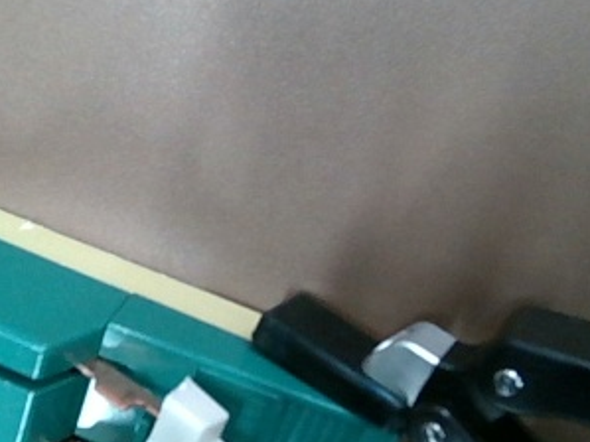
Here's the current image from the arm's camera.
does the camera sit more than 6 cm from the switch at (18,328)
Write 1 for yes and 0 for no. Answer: 1
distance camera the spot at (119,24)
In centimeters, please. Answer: 17.5 cm
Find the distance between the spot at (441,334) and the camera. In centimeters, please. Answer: 16.8 cm
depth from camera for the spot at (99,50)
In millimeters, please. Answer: 177 mm
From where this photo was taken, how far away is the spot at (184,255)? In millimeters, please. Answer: 188 mm
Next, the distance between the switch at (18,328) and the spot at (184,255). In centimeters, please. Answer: 4.8 cm
